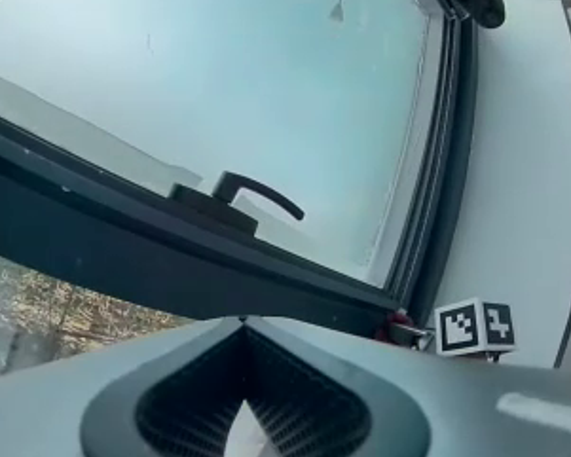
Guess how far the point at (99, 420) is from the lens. About 5.1 cm.
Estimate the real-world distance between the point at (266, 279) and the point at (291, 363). About 26.2 cm.
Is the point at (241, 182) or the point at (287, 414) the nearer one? The point at (287, 414).
